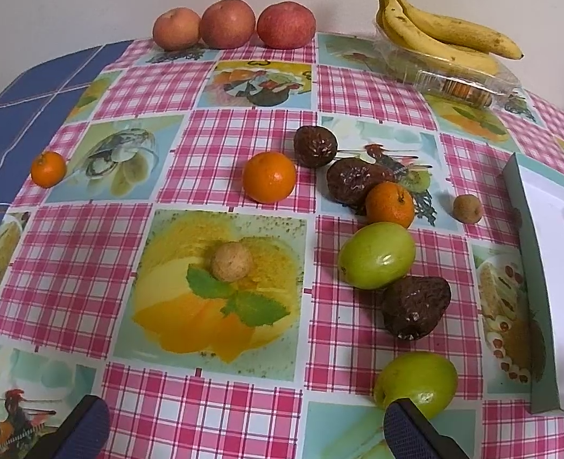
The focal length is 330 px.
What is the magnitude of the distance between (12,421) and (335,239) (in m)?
0.262

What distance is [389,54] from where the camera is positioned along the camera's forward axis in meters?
0.337

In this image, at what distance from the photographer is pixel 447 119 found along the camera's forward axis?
320mm

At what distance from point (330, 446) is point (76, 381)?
0.161 m

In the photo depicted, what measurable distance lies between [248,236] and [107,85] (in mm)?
311

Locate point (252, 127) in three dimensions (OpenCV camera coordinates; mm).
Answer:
(-25, -96, 298)

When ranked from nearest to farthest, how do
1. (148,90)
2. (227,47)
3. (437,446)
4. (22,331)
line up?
(437,446) → (22,331) → (148,90) → (227,47)

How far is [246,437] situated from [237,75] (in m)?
0.354

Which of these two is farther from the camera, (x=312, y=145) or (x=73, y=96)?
(x=73, y=96)

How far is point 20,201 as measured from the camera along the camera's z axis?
0.252 metres

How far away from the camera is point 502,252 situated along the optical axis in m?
0.230

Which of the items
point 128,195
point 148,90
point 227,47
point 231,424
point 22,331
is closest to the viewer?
point 231,424

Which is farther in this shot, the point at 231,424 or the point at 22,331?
the point at 22,331

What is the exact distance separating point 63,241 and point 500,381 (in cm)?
34.3

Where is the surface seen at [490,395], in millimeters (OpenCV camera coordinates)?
(143, 98, 167)

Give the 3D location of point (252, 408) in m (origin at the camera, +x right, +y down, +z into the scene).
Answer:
(-0.015, 0.096, 0.161)

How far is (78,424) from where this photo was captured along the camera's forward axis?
0.066 meters

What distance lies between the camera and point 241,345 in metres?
0.182

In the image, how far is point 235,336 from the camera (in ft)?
0.609

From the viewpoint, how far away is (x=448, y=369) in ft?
0.496

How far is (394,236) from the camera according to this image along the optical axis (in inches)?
7.50

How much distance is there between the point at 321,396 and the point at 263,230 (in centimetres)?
11.7

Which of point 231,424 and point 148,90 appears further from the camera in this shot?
point 148,90
